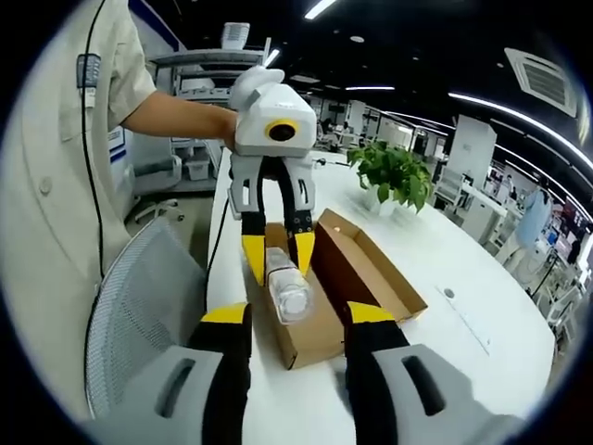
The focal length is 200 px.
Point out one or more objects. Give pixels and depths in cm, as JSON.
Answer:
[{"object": "box", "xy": [375, 278], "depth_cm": 41.0}, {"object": "potted plant", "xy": [394, 176], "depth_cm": 63.4}]

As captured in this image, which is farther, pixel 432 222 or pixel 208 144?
pixel 208 144

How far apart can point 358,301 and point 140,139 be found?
230.6cm

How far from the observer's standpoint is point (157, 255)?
25.7cm

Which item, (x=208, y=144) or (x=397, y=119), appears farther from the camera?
(x=397, y=119)

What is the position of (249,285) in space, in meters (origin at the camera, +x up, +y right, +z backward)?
(-0.138, -0.100, -0.384)

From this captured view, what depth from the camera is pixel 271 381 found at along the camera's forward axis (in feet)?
0.714

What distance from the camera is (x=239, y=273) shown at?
1.329 ft

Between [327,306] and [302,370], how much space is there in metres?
0.146

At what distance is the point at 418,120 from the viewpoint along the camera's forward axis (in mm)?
4891

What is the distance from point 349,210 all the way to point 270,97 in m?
0.661

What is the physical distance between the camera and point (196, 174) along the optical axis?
228.9 cm

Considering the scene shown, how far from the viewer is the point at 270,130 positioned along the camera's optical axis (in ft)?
0.488

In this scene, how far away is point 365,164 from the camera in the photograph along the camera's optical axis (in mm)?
687

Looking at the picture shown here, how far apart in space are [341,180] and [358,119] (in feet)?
19.725

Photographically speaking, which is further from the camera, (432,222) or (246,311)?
(432,222)

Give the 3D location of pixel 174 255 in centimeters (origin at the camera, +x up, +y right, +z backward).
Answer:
(-6.7, -22.5, -30.3)

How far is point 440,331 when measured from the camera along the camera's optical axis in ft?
0.982
